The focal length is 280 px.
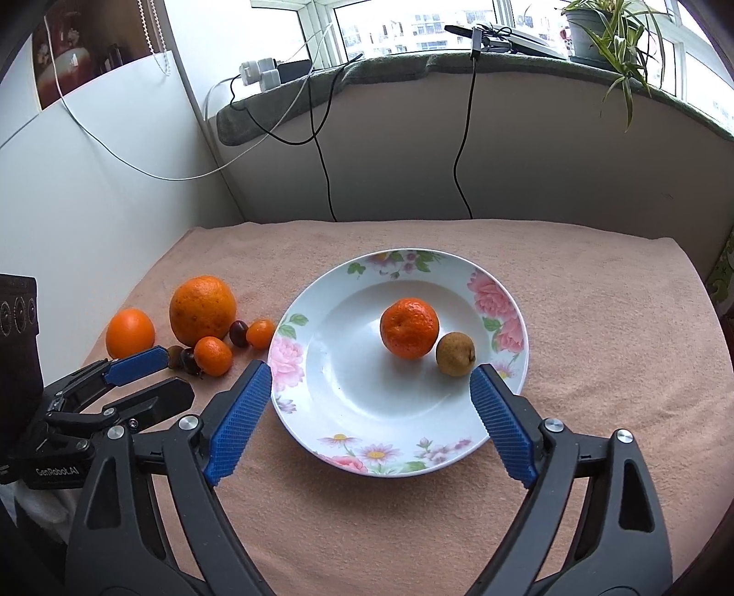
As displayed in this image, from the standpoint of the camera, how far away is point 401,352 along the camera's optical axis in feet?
0.600

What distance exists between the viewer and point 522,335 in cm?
15.8

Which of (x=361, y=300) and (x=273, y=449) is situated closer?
(x=273, y=449)

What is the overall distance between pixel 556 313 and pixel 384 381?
0.491ft

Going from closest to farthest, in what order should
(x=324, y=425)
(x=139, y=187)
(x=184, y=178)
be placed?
(x=324, y=425), (x=139, y=187), (x=184, y=178)

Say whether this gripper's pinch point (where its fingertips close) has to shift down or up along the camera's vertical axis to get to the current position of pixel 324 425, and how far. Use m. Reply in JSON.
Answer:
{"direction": "down", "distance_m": 0.047}

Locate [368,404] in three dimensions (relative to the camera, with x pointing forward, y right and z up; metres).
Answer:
(0.180, 0.000, -0.078)

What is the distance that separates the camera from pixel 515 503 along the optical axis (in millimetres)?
111

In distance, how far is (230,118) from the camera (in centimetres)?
41.8

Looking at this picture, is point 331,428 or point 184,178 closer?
point 331,428

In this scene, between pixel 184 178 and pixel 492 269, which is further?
pixel 184 178

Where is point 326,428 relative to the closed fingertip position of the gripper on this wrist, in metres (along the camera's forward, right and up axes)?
(0.027, -0.027, -0.048)

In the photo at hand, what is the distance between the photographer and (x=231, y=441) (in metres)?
0.070

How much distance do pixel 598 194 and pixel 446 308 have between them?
0.370m

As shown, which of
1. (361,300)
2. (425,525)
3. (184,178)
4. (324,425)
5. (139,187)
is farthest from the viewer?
(184,178)

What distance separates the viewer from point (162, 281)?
373 millimetres

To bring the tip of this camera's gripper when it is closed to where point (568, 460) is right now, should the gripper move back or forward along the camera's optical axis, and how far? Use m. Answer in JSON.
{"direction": "back", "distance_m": 0.080}

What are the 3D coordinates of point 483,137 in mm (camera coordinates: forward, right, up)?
(337, 163, 217)

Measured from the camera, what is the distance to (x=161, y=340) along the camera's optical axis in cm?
27.7

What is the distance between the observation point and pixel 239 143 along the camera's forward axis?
45.7cm

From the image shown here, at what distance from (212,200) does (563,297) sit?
633 mm

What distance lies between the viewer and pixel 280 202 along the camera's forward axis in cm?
53.9

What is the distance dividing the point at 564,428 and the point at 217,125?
63.2cm

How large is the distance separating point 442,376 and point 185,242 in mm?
490

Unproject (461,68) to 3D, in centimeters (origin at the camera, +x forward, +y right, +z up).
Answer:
(27.6, 12.4, 29.6)

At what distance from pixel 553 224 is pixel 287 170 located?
0.440 meters

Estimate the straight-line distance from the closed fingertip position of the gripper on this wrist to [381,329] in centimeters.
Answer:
6.0
